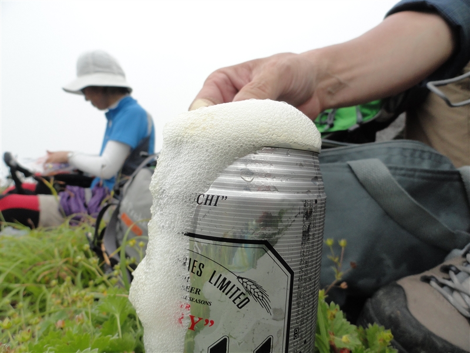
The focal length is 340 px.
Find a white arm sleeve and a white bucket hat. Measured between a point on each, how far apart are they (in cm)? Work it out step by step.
White arm sleeve: pixel (103, 160), depth ≈ 155.7 cm
White bucket hat: pixel (97, 72), depth ≈ 178.5 cm
Difference across the image ≈ 48.3 cm
Depth difference = 178.5 - 155.7 = 22.8 cm
Distance = sqrt(difference across the image^2 + depth difference^2) = sqrt(48.3^2 + 22.8^2) = 53.4 cm
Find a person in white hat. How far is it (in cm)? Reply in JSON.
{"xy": [118, 116], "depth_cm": 167.6}
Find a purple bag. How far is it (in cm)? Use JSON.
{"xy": [81, 202], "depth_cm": 141.6}
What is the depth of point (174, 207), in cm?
53.3
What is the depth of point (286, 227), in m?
0.520
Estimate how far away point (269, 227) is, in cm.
51.4
